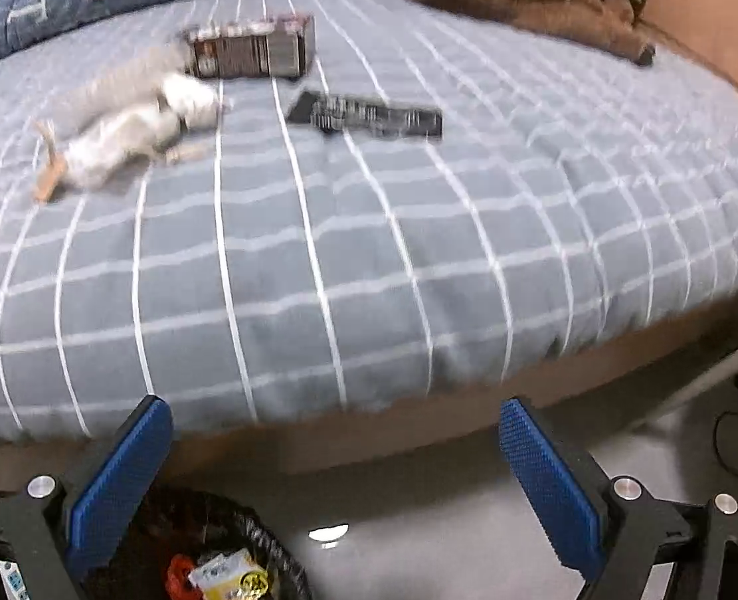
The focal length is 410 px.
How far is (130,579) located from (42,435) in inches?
13.67

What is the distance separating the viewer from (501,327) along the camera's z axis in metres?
0.214

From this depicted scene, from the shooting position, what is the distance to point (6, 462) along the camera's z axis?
0.763 feet

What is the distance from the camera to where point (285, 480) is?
0.591 meters

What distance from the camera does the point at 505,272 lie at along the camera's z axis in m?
0.215

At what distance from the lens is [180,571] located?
0.442 m

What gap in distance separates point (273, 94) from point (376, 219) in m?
0.185

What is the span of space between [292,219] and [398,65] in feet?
0.858

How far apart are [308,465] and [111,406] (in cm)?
22.8

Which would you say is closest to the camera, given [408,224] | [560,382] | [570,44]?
[408,224]

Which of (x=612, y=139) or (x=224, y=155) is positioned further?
(x=612, y=139)

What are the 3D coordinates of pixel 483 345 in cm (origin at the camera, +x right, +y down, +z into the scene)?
(6.2, 2.5, 21.5)

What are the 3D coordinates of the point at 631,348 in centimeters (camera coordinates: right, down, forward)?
(28.8, 5.4, 37.9)

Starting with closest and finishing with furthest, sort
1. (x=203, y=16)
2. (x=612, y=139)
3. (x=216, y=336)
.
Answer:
1. (x=216, y=336)
2. (x=612, y=139)
3. (x=203, y=16)

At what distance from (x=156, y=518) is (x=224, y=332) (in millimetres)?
337

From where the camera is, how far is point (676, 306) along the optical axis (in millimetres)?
256

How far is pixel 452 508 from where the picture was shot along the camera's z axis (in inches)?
22.85

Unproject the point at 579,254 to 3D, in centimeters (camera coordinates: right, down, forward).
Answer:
(13.2, -2.7, 23.0)

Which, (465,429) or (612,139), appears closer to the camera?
(612,139)

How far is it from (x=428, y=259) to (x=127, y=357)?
16.1cm

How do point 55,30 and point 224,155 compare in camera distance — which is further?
point 55,30

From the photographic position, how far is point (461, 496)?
0.593 m

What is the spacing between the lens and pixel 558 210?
9.46 inches
